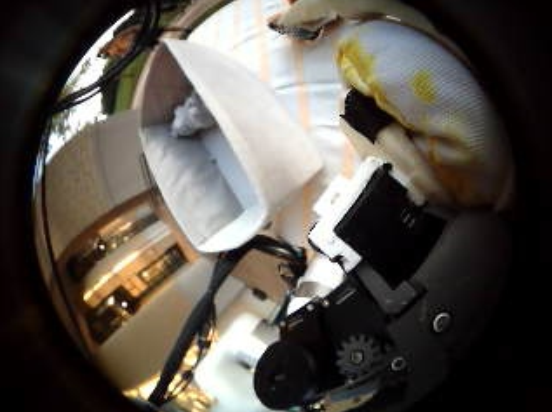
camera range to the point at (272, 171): 4 in.
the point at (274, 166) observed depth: 4 in.
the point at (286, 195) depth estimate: 4 in.
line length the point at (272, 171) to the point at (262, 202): 1 in.
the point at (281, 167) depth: 4 in.
